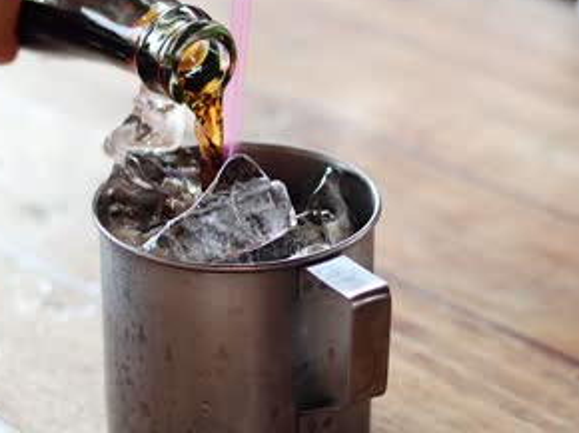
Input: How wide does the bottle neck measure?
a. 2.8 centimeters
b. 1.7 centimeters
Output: a.
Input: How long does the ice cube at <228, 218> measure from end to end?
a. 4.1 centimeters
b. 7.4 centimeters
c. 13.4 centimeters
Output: a.
